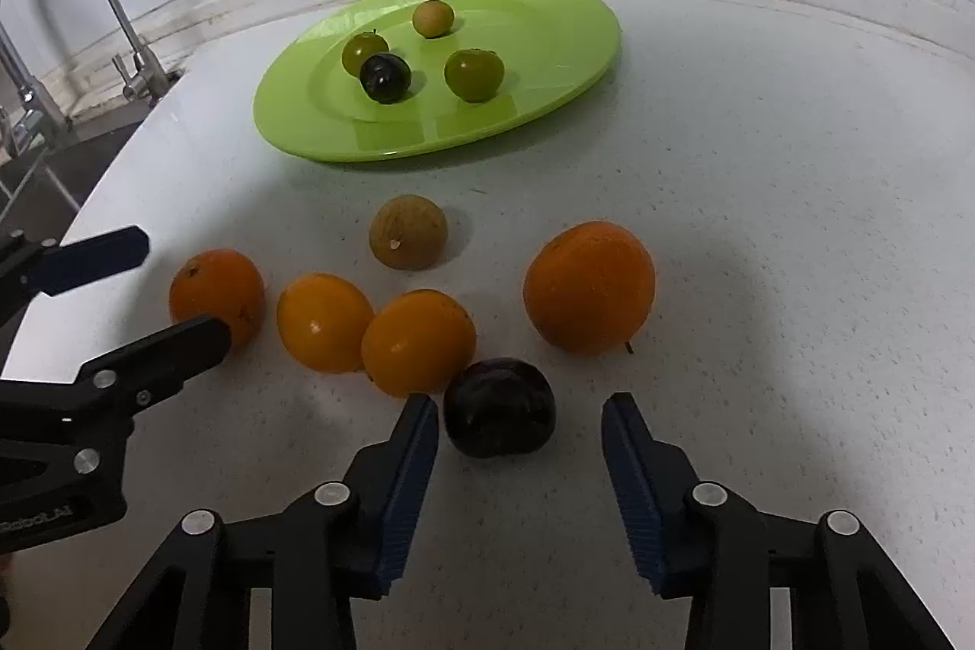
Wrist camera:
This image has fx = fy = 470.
Toward the dark plum near x=500, y=407: must the green plate near x=314, y=127 shift left or right in the frame? Right.
Would a robot that picked up the green plate near x=314, y=127 and carried it to the dark plum near x=500, y=407 need to move it farther from the camera or closer to the camera? Closer.
In this photo, which way must the brownish fruit near x=407, y=231 travel vertically to reach the green plate near x=314, y=127: up or down? Up.
So the gripper opens to 3.9 cm. Is the brownish fruit near x=407, y=231 too wide for it? (yes/no) No.
For moving the dark plum near x=500, y=407 to the brownish fruit near x=407, y=231, state the direction in the image: up or down. Up.
